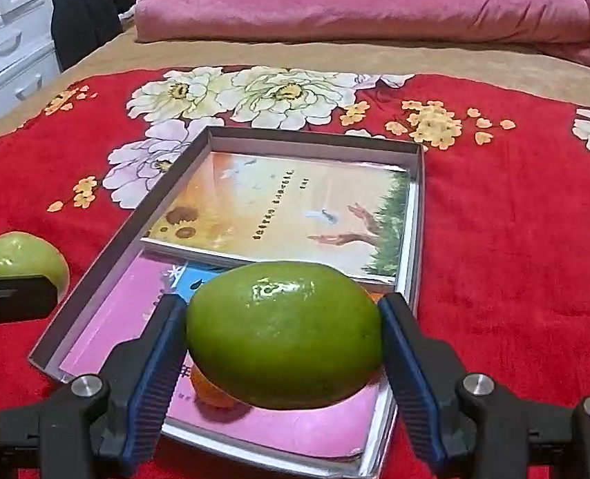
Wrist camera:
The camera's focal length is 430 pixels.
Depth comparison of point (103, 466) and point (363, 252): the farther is point (363, 252).
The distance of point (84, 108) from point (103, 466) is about 0.60 m.
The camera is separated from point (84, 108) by 0.55 m.
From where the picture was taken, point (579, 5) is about 0.54 m away.
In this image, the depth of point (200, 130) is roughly 0.47 m.
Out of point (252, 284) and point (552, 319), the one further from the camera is point (552, 319).
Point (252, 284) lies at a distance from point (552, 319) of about 0.24 m.
